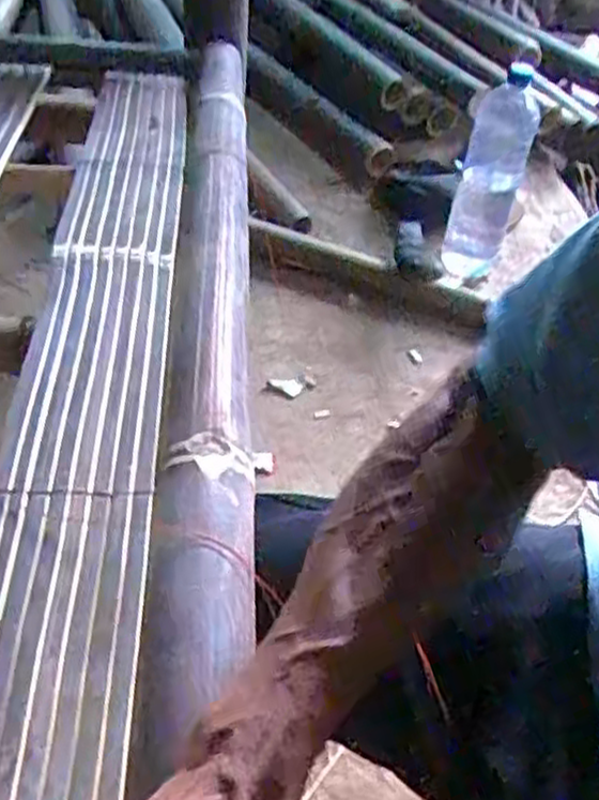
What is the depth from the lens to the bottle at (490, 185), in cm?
122.8
